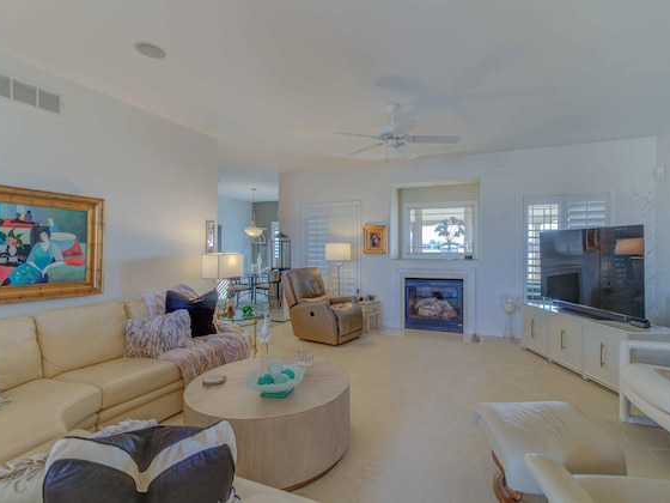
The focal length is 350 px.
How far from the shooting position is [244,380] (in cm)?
249

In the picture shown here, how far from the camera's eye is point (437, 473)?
6.84 ft

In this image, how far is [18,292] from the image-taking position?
111 inches

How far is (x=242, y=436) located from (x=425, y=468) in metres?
1.13

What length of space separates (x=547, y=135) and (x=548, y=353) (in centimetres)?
270

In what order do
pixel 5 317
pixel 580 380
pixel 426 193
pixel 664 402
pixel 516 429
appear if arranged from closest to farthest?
pixel 516 429
pixel 664 402
pixel 5 317
pixel 580 380
pixel 426 193

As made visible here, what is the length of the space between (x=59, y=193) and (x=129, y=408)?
1907 millimetres

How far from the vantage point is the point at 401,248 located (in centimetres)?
627

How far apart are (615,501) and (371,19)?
2.69 metres

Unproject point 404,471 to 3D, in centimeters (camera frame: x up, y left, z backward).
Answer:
(-134, -43, -212)

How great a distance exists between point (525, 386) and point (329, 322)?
2462 millimetres

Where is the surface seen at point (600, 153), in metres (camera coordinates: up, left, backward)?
(1.30, -3.55, -4.52)

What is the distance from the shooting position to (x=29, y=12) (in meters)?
2.26

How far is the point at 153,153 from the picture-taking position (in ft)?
12.9

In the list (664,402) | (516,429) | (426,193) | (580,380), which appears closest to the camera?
(516,429)

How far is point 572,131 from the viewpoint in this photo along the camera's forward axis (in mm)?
4110

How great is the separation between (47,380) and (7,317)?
0.54m

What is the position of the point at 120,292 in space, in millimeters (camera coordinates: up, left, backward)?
(-408, 2120, -3597)

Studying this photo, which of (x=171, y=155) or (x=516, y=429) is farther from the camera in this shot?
(x=171, y=155)

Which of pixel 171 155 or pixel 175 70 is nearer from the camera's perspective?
pixel 175 70

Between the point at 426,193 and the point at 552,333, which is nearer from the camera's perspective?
the point at 552,333

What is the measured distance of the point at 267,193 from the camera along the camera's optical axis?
9.35 metres

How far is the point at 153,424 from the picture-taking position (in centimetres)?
121
